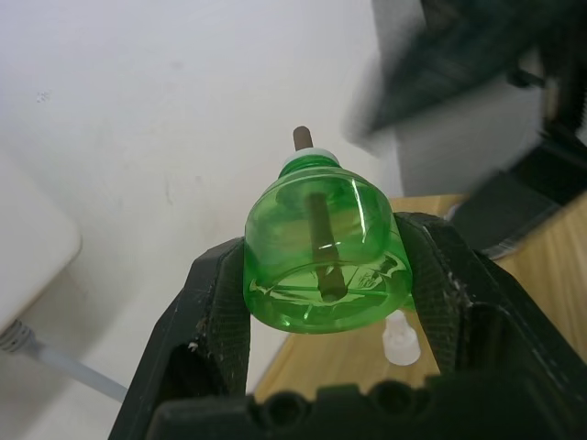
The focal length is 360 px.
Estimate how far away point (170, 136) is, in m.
0.322
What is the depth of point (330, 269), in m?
0.086
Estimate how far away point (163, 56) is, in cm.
31.0
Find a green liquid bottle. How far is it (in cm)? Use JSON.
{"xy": [326, 266], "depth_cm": 8.5}
